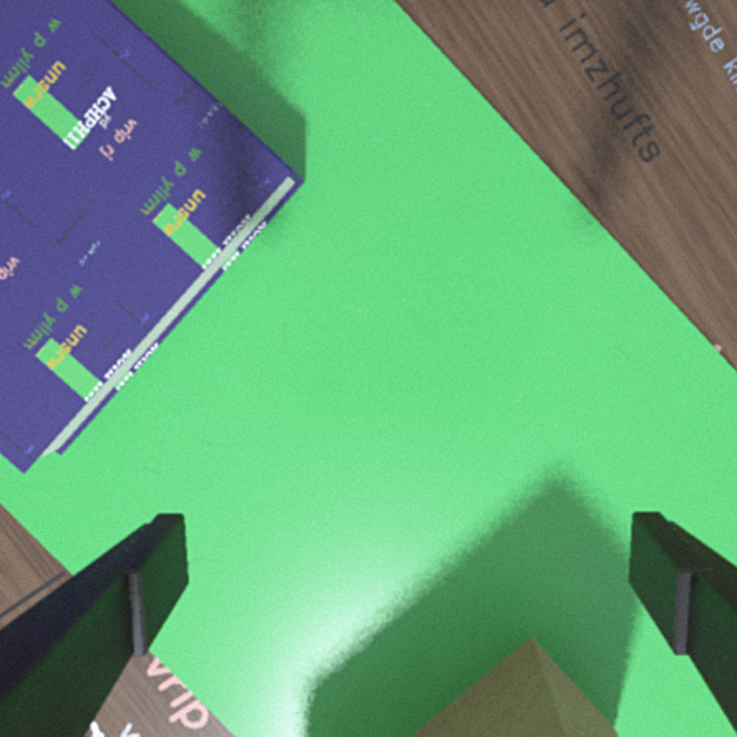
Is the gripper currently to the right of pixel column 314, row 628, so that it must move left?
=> yep
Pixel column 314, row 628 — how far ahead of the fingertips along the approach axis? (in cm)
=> 8.0 cm
